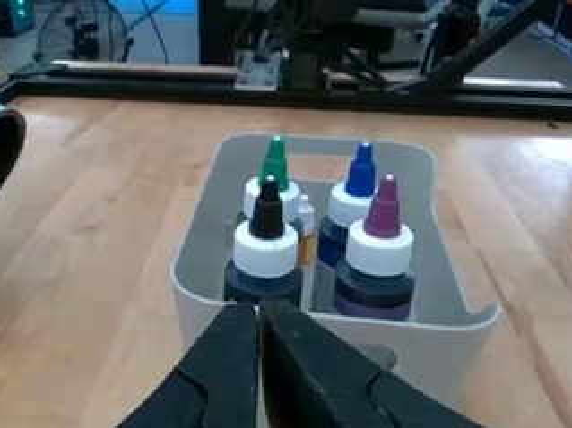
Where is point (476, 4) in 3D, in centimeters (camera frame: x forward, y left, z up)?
(81.7, -24.8, 28.0)

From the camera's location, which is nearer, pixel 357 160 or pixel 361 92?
pixel 357 160

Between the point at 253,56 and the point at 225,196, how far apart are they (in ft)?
1.507

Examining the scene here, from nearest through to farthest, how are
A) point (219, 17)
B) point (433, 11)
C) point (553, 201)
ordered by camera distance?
point (553, 201), point (433, 11), point (219, 17)

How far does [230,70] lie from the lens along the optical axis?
2.595ft

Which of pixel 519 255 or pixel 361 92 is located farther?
pixel 361 92

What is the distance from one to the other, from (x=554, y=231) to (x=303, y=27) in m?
0.364

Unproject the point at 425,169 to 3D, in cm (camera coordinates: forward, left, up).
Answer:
(39.4, -8.8, 2.9)

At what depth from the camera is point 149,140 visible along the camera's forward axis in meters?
0.604

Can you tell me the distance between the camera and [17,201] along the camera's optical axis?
46.9 cm

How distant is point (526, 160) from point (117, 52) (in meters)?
3.100

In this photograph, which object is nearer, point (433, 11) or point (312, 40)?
point (312, 40)

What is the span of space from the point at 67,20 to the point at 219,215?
3.382 meters

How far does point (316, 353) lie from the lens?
0.271 ft

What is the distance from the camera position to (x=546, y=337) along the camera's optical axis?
0.369 meters

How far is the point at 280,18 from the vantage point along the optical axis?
0.689 meters

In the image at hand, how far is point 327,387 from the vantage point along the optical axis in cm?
7.2

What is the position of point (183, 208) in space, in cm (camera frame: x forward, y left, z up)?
(47.7, 8.6, 0.5)

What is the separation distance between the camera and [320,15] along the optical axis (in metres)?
0.667

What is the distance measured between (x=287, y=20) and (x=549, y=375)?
19.03 inches

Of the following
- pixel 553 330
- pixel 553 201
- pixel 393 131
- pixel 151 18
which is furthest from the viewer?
pixel 151 18

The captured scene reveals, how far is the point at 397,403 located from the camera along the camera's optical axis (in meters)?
0.069

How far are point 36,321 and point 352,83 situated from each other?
0.533 m
